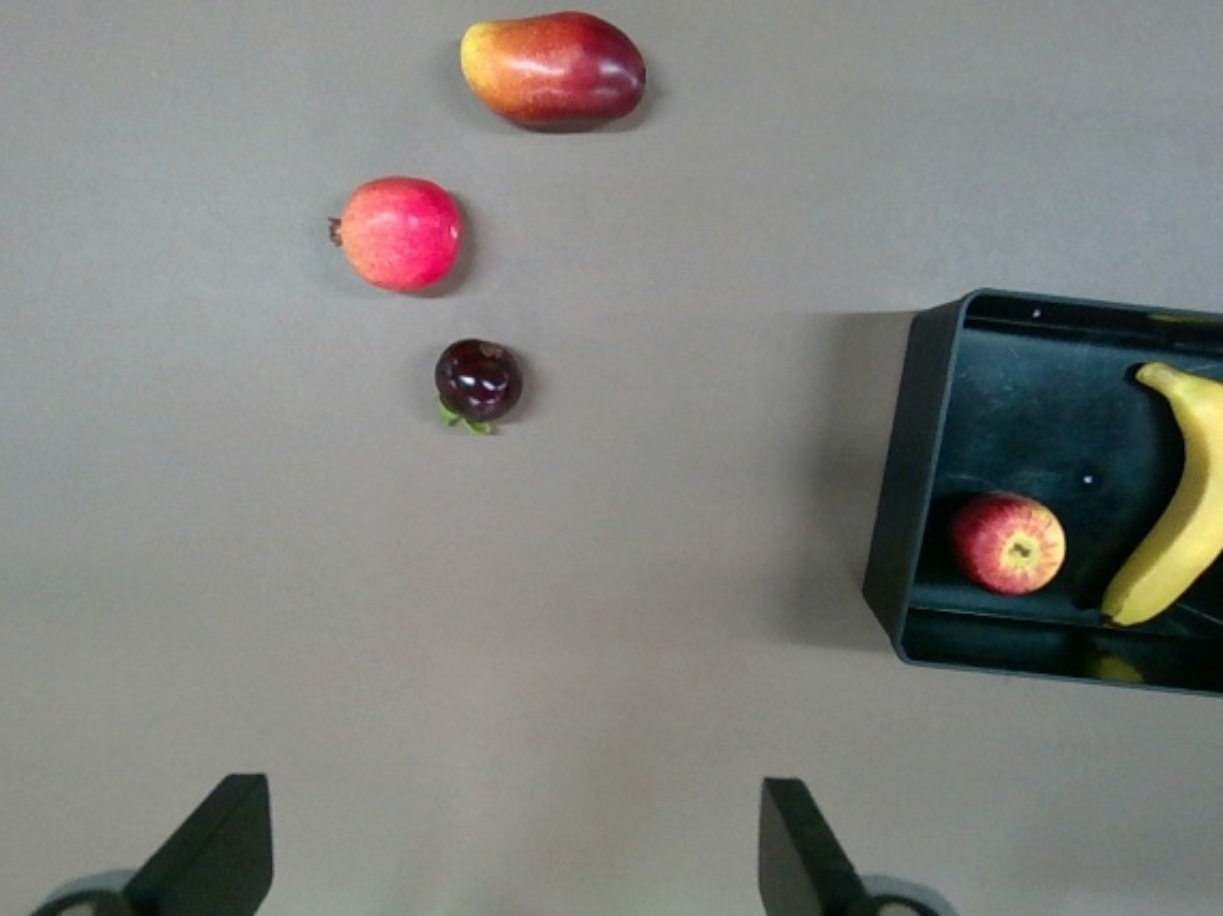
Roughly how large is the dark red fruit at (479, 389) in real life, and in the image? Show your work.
True size ≈ 6.4 cm
Endpoints: (479, 340), (479, 432)
Size in the image = 432 - 340 = 92 px
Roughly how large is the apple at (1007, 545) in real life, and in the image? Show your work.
True size ≈ 6.9 cm
Endpoints: (1007, 492), (1007, 593)
Size in the image = 593 - 492 = 101 px
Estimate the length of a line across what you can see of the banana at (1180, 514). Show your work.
True size ≈ 16.5 cm
Endpoints: (1167, 608), (1200, 376)
Size in the image = √((1200 - 1167)² + (608 - 376)²) = 234 px
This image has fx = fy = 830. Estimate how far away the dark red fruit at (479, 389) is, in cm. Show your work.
Depth = focal length × true size / size in the image = 830 × 6.4 / 92 = 57.7 cm
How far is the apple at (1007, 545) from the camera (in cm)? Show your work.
Depth = focal length × true size / size in the image = 830 × 6.9 / 101 = 56.7 cm
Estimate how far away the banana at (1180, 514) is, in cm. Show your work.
Depth = focal length × true size / size in the image = 830 × 16.5 / 234 = 58.5 cm
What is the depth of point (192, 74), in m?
0.583
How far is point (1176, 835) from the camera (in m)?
0.672
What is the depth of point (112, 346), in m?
0.625
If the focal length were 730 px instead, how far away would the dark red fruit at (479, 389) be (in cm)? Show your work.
Depth = focal length × true size / size in the image = 730 × 6.4 / 92 = 50.8 cm
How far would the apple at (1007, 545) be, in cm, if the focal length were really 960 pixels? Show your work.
Depth = focal length × true size / size in the image = 960 × 6.9 / 101 = 65.6 cm
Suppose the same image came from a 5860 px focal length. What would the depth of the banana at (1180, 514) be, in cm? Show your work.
Depth = focal length × true size / size in the image = 5860 × 16.5 / 234 = 413.2 cm
